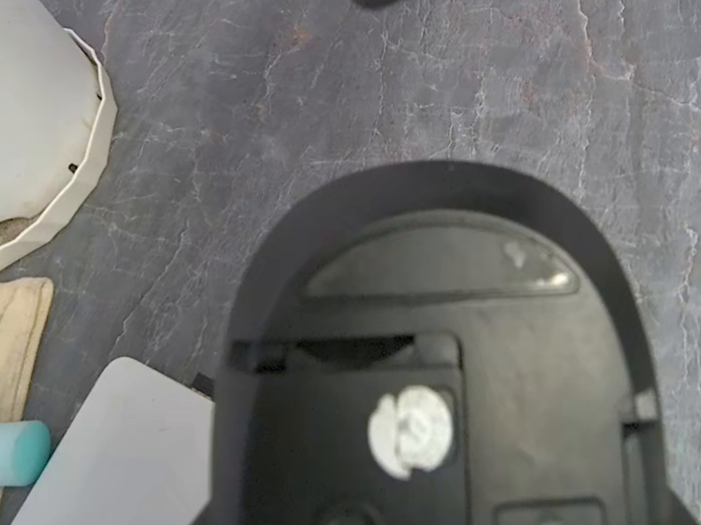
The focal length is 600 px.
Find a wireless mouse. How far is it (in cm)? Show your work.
Location: (436, 417)
Edges: (214, 440), (661, 443)
Span in pixels = √((661 − 214)² + (443 − 440)²) = 447 px
True span ≈ 5.4 cm
Distance = focal length × true span ÷ span in pixels = 600 × 5.4 ÷ 447 = 7.2 cm
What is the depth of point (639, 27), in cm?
34.0
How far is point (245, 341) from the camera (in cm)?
7.4
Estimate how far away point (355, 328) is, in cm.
7.2
